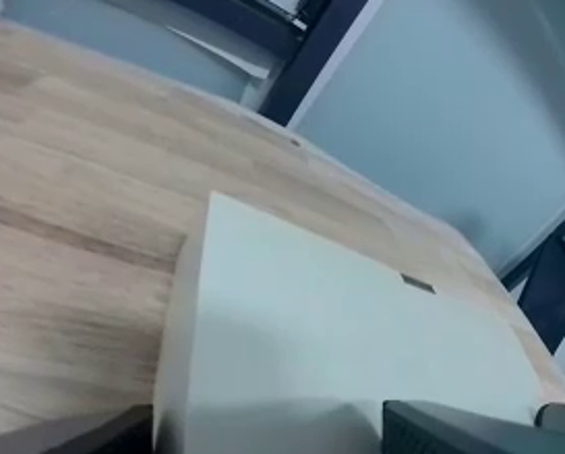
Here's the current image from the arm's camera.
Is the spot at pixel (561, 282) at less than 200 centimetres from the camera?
yes
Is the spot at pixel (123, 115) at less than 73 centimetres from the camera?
yes
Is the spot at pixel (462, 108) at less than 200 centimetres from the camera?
yes
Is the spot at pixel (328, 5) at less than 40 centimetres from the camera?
no
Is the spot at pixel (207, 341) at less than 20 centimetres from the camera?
yes
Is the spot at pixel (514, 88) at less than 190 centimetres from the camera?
yes
